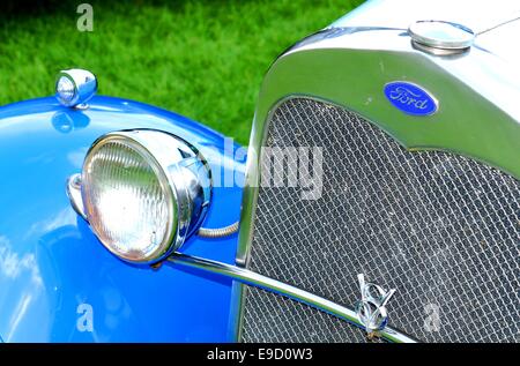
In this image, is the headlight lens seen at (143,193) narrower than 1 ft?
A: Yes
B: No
A
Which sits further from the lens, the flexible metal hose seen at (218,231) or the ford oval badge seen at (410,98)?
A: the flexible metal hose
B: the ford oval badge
A
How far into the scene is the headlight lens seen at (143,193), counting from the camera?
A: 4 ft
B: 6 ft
B
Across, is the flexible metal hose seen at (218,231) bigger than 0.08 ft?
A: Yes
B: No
B
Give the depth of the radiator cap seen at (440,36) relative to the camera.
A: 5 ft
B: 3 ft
A
